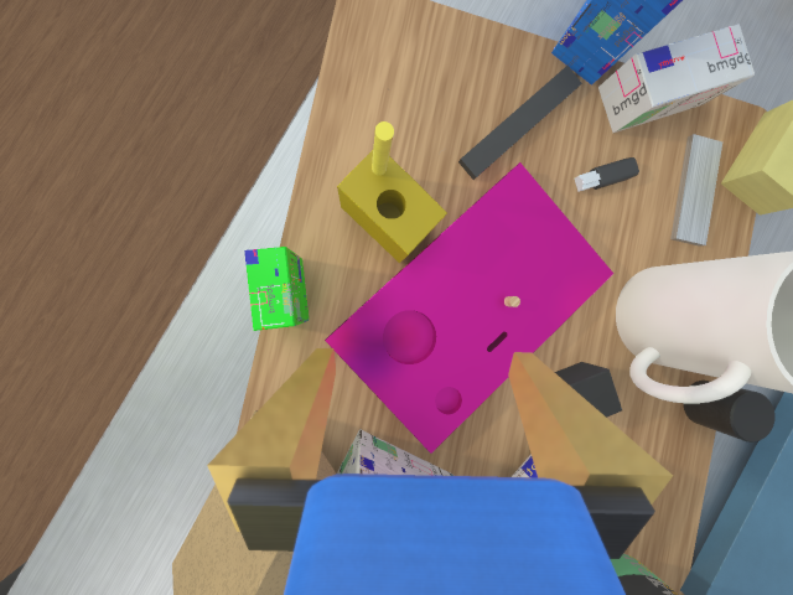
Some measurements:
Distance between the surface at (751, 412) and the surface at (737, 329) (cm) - 11.4 cm
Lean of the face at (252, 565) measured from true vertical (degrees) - 32°
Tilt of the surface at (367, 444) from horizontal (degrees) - 90°
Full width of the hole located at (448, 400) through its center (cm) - 2.0 cm
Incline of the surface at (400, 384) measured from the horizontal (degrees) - 0°
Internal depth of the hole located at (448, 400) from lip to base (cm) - 0.8 cm
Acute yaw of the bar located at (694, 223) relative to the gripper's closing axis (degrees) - 80°
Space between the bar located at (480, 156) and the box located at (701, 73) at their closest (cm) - 1.8 cm
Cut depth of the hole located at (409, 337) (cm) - 1.0 cm
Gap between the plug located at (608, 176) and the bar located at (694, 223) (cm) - 4.7 cm
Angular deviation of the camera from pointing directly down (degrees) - 6°
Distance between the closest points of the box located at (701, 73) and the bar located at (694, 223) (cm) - 2.2 cm
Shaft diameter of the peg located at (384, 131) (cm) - 0.9 cm
